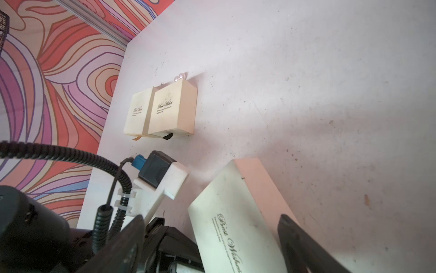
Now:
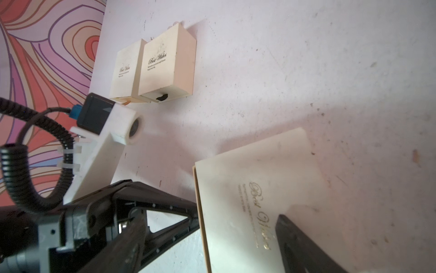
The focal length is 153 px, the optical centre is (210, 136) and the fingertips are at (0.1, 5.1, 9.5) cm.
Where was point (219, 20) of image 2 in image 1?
[215, 74]
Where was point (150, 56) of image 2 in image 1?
[159, 102]
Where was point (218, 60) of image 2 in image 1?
[214, 107]
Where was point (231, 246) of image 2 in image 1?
out of view
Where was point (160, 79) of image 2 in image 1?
[167, 122]
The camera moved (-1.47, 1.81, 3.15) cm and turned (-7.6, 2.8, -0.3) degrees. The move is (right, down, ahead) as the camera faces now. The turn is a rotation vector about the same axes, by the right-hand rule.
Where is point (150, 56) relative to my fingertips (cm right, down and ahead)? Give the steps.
Match in image 1: (159, 102)
Lens distortion: small, but non-square pixels can throw off triangulation
Depth ≈ 22.8 cm
Right of the camera ≈ -9.0 cm
Down from the camera ≈ -11.1 cm
From the fingertips = (right, down, depth) − fingertips = (-9.0, -11.1, 22.8) − (0.1, 5.1, 9.5) = (-9.1, -16.2, 13.3) cm
Between the fingers? no
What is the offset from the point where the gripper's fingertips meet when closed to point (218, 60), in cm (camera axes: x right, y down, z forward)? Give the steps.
Match in image 1: (214, 107)
Lens distortion: small, but non-square pixels can throw off triangulation
Depth ≈ 19.6 cm
Right of the camera ≈ 1.0 cm
Down from the camera ≈ -9.1 cm
From the fingertips = (right, down, depth) − fingertips = (1.0, -9.1, 19.6) − (0.1, 5.1, 9.5) = (0.9, -14.2, 10.1) cm
Between the fingers? no
